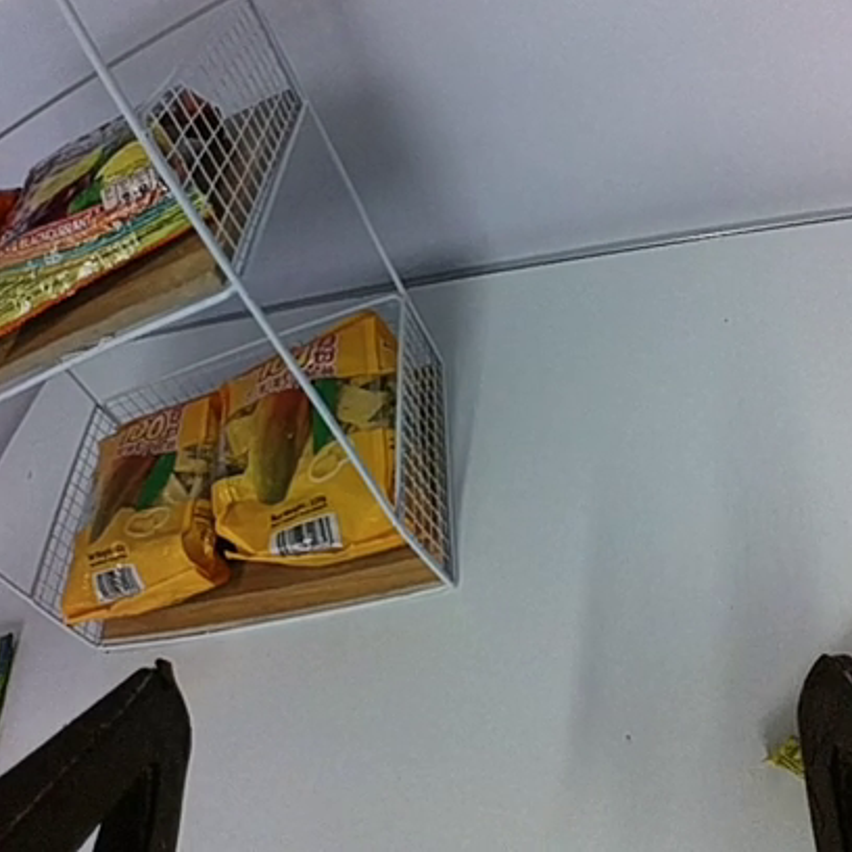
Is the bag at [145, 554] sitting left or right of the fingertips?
Left.
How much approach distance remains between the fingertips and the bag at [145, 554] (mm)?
259 millimetres.
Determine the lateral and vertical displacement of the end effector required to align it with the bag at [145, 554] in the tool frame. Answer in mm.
Left 225 millimetres, down 217 millimetres.
